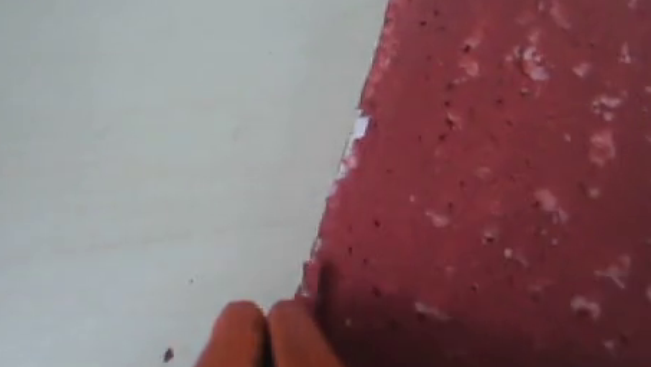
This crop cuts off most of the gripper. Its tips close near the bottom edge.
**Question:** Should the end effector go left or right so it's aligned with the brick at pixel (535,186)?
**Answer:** Right.

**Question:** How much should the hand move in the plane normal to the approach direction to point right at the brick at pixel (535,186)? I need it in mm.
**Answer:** 50 mm to the right, 22 mm up.

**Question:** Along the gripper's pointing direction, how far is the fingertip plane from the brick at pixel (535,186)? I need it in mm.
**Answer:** 22 mm.

